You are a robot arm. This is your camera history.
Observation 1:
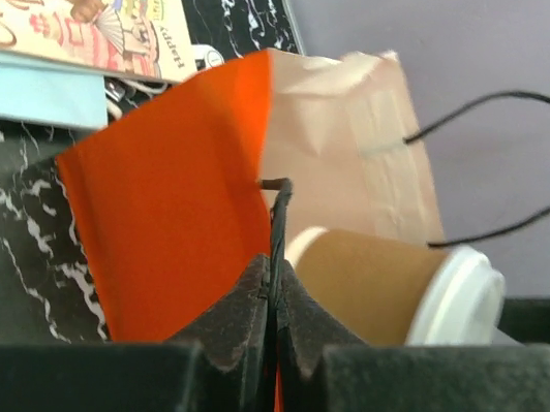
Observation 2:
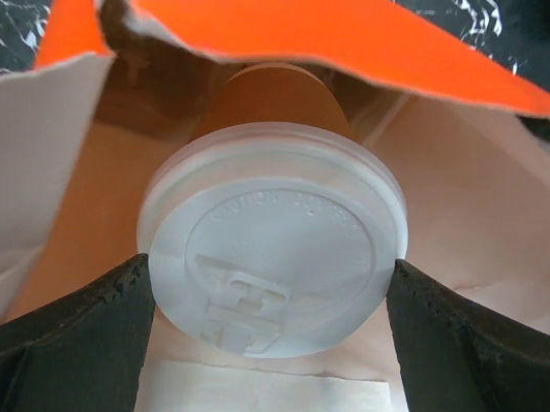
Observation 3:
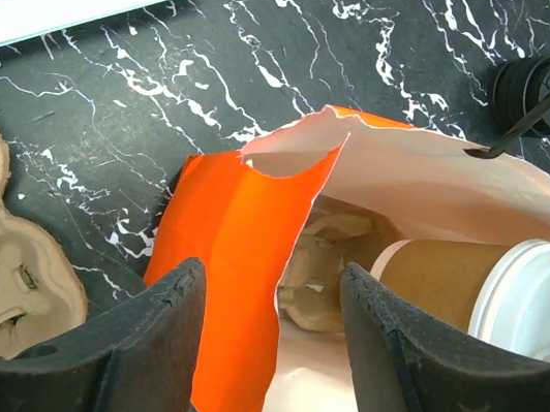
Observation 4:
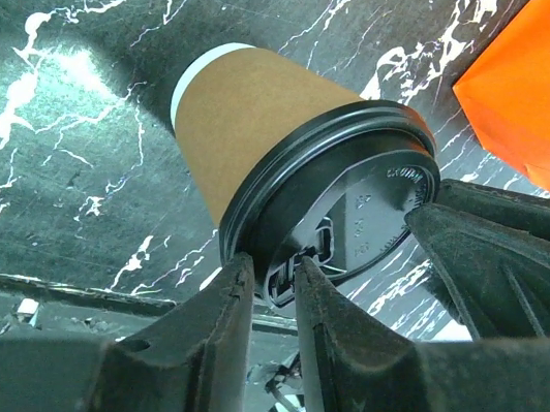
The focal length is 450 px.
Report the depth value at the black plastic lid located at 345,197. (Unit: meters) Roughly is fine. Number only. 0.14
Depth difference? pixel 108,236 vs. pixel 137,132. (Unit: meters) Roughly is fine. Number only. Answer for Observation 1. 0.05
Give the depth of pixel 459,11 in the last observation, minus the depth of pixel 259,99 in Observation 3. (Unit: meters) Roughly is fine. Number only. -0.13
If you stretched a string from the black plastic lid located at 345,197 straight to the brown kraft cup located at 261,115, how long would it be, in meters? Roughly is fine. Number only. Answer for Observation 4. 0.04
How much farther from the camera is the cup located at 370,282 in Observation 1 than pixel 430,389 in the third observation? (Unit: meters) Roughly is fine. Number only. 0.15
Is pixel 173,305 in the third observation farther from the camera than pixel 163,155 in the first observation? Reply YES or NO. NO.
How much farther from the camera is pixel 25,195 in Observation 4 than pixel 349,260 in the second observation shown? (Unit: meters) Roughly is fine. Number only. 0.06
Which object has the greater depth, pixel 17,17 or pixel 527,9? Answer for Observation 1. pixel 527,9
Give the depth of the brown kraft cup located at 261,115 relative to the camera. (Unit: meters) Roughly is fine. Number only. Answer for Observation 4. 0.15
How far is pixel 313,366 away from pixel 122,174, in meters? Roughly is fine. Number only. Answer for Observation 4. 0.16
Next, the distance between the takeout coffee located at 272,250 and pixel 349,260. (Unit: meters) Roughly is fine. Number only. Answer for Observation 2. 0.02
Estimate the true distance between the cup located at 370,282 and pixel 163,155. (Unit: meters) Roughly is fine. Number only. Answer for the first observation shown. 0.15
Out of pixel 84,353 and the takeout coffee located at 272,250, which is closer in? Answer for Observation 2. pixel 84,353
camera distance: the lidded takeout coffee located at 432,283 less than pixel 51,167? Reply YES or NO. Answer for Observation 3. YES.
